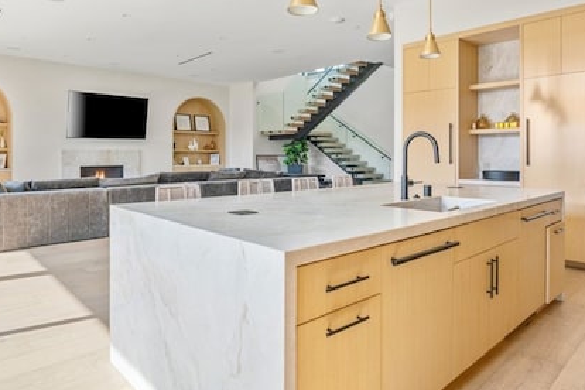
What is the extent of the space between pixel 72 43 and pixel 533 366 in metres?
7.95

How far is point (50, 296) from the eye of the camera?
3521 mm

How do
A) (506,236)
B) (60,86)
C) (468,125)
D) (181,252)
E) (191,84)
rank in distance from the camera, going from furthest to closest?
(191,84) → (60,86) → (468,125) → (506,236) → (181,252)

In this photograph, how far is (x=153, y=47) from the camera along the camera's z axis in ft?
25.4

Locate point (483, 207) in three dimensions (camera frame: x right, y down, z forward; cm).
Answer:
(97, 6, 220)

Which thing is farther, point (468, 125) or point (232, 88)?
point (232, 88)

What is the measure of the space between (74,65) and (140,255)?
28.8 feet

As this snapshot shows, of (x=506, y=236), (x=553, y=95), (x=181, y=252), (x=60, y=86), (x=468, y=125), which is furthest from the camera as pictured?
(x=60, y=86)

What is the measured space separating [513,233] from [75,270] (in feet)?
12.4

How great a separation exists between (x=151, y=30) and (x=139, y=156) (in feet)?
14.4

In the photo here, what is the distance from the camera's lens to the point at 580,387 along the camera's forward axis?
2147 millimetres

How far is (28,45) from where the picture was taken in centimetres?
757

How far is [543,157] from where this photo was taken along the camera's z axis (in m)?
4.37

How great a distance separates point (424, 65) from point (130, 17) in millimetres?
4091

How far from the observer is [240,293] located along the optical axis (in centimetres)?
141

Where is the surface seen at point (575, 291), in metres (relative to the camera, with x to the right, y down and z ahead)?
(2.31, 0.78, 3.59)

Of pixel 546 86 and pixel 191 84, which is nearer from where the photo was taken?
pixel 546 86

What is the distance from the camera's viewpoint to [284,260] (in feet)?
4.07

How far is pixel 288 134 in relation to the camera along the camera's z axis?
37.7ft

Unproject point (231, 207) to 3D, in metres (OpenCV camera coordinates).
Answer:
(-0.31, 0.05, 2.21)

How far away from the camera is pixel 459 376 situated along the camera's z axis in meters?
2.24

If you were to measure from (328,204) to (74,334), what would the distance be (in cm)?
180

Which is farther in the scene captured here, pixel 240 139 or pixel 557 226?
pixel 240 139
